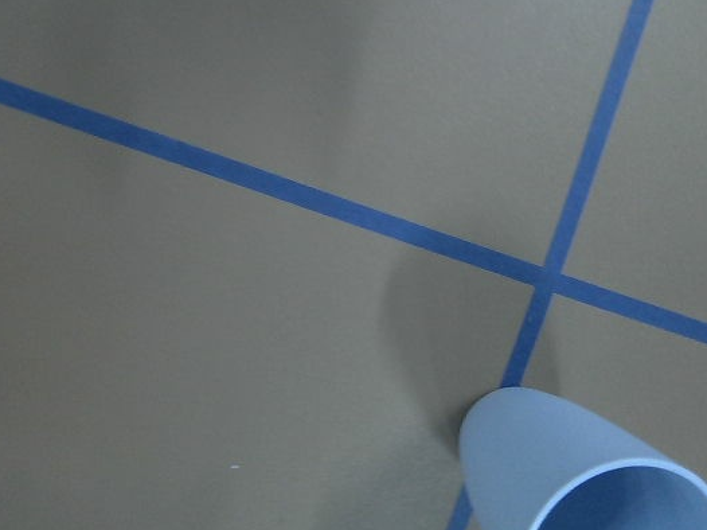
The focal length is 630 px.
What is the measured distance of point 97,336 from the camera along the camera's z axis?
0.28 m

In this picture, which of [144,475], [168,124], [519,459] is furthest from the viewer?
[144,475]

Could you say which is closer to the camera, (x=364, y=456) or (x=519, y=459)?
(x=519, y=459)

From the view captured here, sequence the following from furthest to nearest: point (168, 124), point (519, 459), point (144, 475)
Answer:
point (144, 475), point (168, 124), point (519, 459)

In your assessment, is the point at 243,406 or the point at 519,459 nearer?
the point at 519,459

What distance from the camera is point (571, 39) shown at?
287 mm

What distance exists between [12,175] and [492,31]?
0.726 feet

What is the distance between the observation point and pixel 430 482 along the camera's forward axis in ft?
1.03

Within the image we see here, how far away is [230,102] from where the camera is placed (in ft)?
0.90

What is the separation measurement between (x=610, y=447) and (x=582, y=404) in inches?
3.99

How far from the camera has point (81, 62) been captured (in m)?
0.26

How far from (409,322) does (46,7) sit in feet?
0.69

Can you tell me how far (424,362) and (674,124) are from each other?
16.7cm

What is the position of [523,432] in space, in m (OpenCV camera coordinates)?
(0.068, 0.067, 0.252)

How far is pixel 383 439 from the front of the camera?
307 mm

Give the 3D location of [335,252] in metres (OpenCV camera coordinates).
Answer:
(-0.008, -0.006, 0.290)

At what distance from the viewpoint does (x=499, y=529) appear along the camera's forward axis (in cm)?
23.1

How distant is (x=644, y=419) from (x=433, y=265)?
139 millimetres

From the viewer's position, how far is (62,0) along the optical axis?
0.26 meters

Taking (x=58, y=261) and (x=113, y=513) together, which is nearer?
(x=58, y=261)

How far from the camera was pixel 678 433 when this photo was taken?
32.6 cm

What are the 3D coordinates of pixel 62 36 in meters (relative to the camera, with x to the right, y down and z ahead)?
(-0.123, -0.096, 0.261)

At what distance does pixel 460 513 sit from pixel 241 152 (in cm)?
20.7
